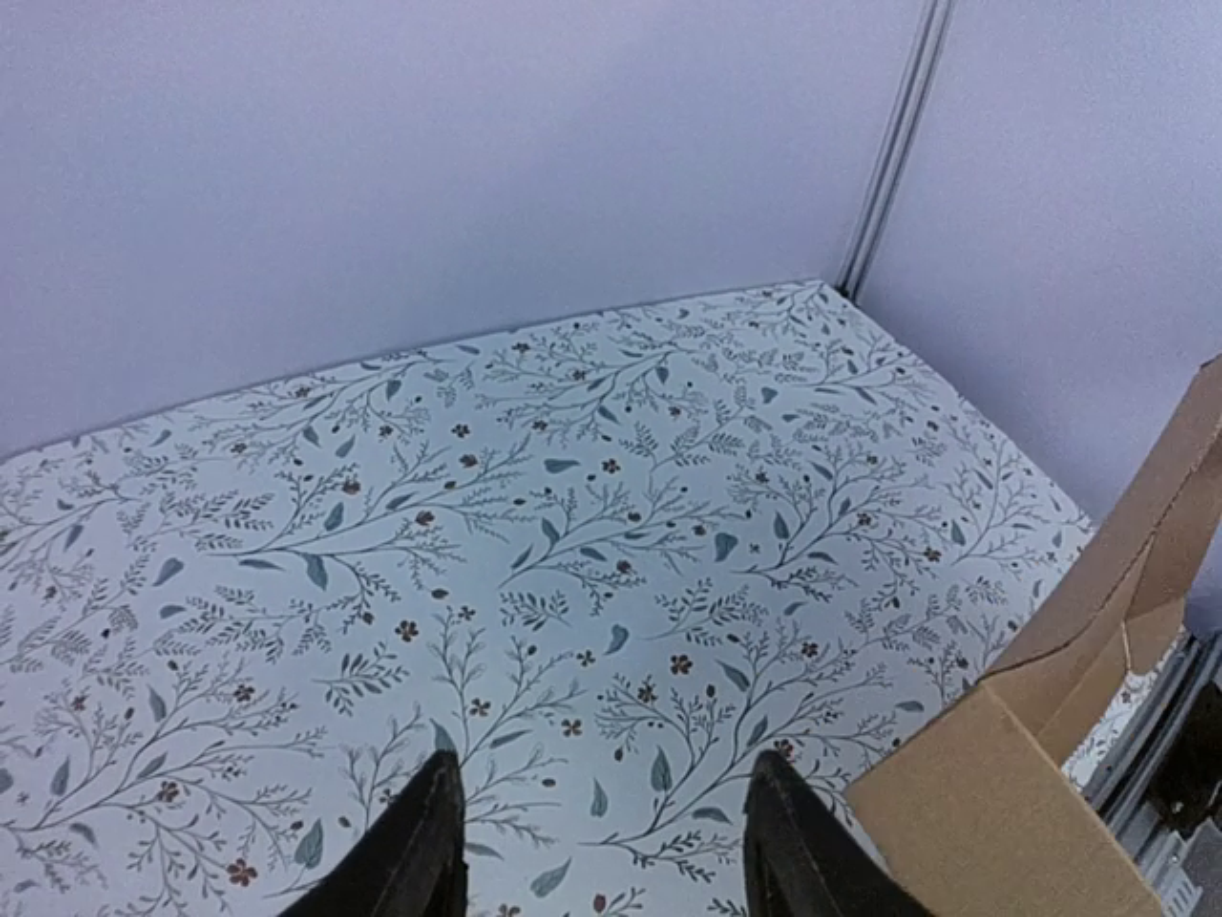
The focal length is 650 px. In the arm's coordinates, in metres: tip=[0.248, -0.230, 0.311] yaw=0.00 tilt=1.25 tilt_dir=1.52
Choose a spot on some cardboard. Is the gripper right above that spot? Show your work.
Cardboard: pixel (974, 816)
Spot straight below the gripper: below the picture
Offset right in the picture ~ 0.126 m
Offset up in the picture ~ 0.005 m
Picture right, in the arm's axes = (cos(yaw), sin(yaw)) = (cos(0.00), sin(0.00)) = (1.000, 0.000)
Picture up, in the arm's axes = (-sin(yaw), cos(yaw)) = (0.000, 1.000)
Move = offset right * picture right + offset up * picture up = 0.126 * (1.000, 0.000) + 0.005 * (0.000, 1.000) = (0.126, 0.005) m
Target = tip + move = (0.248, -0.230) + (0.126, 0.005) = (0.374, -0.225) m
Distance to move = sqrt(0.126**2 + 0.005**2) = 0.126 m
Lined up (within 0.02 m)? 0.126 >= 0.02, so no
